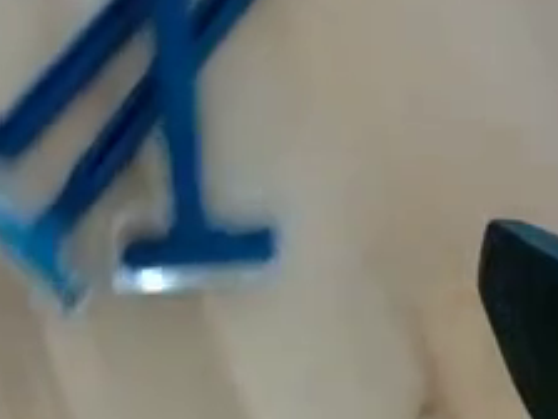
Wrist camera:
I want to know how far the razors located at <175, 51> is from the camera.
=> Roughly 0.20 m.
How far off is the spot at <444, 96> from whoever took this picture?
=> Roughly 0.21 m.
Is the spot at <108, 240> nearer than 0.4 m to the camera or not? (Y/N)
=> Y.
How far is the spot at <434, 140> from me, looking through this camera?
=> Roughly 0.21 m.
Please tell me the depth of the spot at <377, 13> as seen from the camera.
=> Roughly 0.21 m.
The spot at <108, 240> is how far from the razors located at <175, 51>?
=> Roughly 0.05 m.
